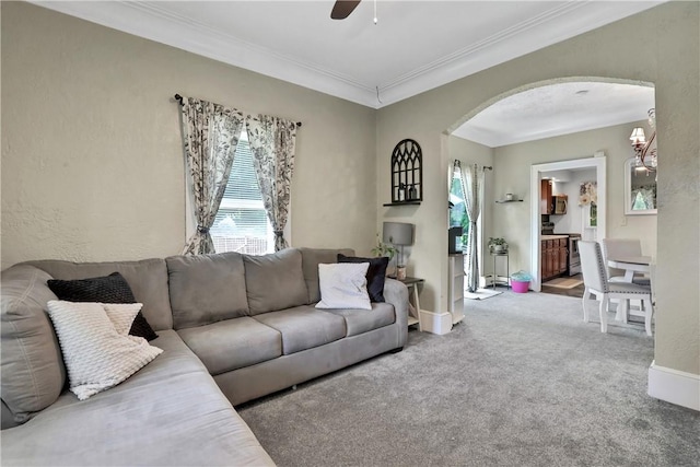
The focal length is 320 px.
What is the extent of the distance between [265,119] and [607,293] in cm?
435

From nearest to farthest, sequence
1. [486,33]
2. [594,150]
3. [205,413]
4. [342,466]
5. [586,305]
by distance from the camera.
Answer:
[205,413] → [342,466] → [486,33] → [586,305] → [594,150]

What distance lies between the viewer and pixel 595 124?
5.29 meters

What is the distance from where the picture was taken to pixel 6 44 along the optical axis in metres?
2.20

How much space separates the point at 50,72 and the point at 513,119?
5.70m

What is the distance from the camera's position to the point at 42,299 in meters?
1.59

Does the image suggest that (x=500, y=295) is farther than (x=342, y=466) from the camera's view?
Yes

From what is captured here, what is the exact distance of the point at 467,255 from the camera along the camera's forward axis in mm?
6113

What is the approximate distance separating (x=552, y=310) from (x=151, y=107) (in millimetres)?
5494

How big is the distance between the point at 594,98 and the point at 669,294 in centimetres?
327

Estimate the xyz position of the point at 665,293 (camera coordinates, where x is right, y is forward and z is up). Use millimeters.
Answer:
(2197, 2254, -419)

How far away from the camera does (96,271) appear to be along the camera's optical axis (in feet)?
7.46

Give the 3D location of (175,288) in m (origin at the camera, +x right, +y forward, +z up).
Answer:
(-1.37, 2.54, -0.43)

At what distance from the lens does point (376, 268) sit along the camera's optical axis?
3.27 meters

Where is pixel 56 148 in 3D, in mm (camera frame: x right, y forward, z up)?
(-2149, 2369, 624)

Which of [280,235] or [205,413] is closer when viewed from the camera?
[205,413]

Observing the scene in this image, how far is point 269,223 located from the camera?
3.46 m

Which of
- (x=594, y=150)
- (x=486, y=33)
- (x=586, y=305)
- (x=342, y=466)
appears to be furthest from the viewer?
(x=594, y=150)

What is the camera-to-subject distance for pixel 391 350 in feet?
10.4

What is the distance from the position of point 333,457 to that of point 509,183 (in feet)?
20.0

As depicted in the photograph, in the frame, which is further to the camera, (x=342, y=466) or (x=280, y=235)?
(x=280, y=235)

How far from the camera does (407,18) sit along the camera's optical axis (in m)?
2.71

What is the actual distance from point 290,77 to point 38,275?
2.78 metres
